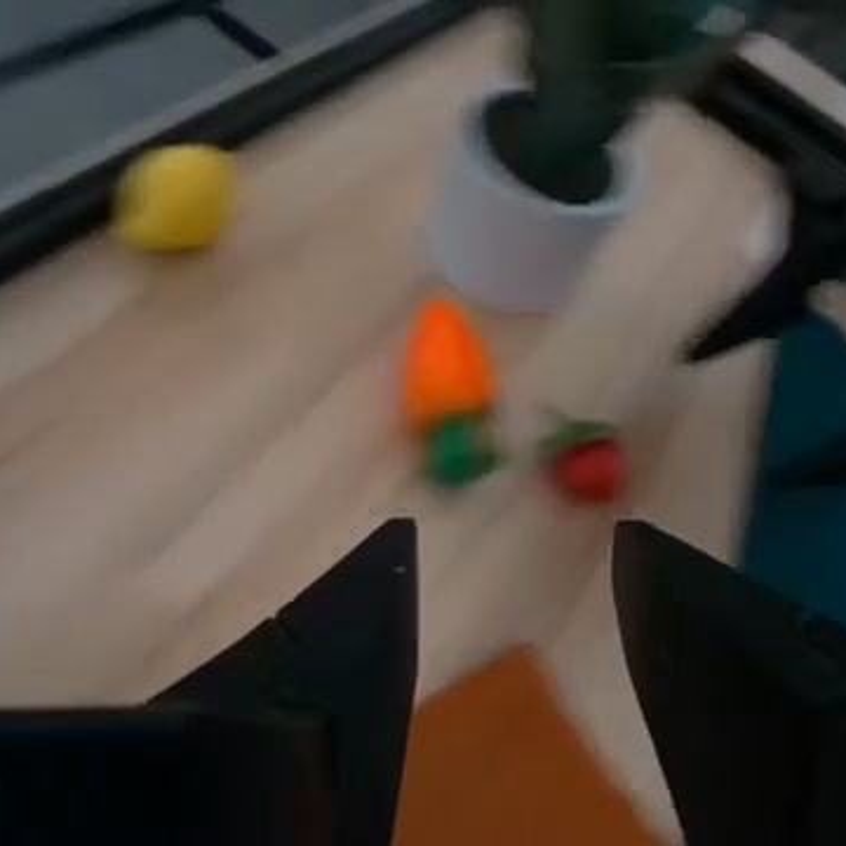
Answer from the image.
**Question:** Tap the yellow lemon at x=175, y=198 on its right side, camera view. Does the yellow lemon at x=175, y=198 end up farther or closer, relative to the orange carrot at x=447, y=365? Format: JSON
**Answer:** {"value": "farther"}

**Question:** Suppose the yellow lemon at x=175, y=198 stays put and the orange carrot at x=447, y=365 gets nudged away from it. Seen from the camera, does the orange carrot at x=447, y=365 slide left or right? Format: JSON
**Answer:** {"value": "right"}

